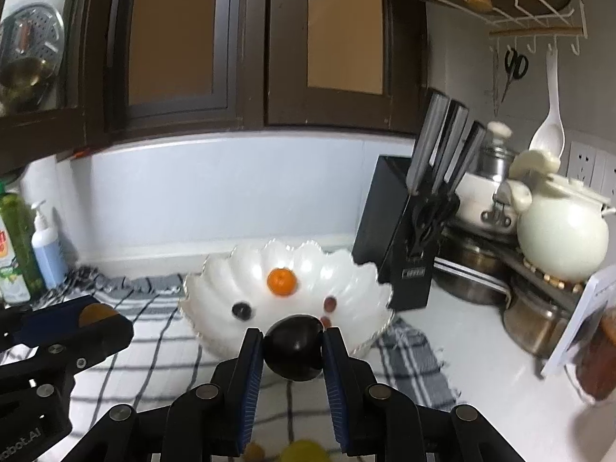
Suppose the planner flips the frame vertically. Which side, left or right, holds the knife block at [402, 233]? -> right
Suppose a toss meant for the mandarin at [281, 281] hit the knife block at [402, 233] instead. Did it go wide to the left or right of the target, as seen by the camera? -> right
